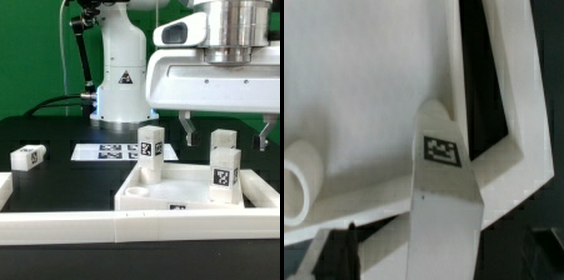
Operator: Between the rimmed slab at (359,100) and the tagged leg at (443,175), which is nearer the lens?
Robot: The tagged leg.
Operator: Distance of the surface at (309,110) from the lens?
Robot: 16.5 cm.
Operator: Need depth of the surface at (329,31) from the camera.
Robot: 15.3 cm.
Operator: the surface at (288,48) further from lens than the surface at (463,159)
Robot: Yes.
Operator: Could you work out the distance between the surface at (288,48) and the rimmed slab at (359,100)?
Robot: 5.8 cm.
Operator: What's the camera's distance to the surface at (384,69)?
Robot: 15.9 cm.
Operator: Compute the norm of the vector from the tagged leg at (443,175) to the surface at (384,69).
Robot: 8.9 cm.
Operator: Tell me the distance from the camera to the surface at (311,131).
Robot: 16.9 cm.
